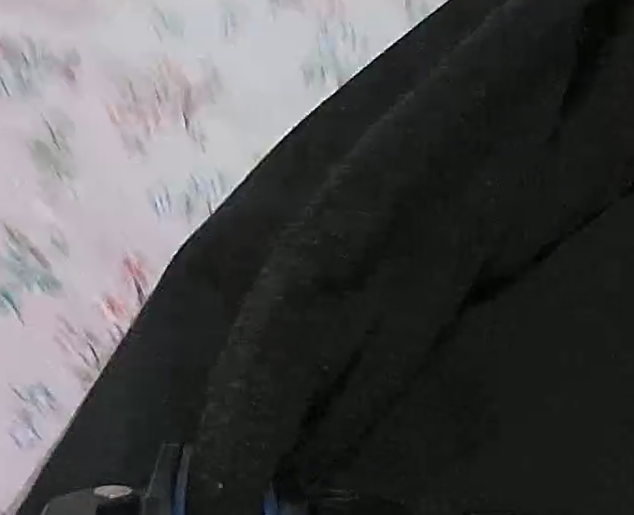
| the spot at column 555, row 256 camera depth | 27.8 centimeters |
| the spot at column 117, row 308 depth value | 26.0 centimeters |
| estimated depth of the spot at column 82, row 255 | 26.8 centimeters |
